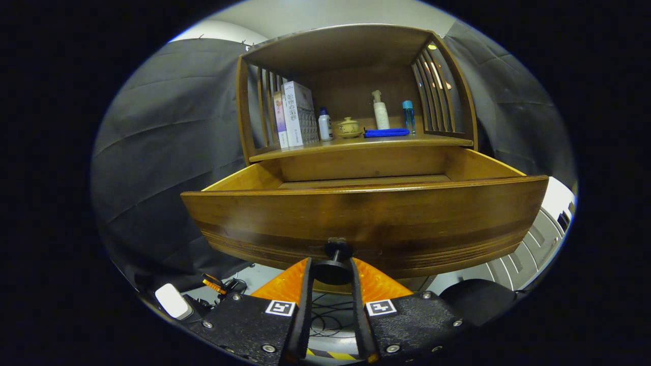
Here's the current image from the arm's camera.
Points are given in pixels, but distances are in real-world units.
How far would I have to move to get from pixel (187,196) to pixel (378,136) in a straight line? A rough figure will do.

19 inches

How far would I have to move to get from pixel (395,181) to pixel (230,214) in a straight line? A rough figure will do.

15 inches

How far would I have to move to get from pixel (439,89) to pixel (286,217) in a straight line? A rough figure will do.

21 inches

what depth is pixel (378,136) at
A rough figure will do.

18 inches

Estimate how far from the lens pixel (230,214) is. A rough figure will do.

7 inches

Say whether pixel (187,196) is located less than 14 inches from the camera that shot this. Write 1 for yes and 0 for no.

1

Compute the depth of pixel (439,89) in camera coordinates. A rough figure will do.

12 inches

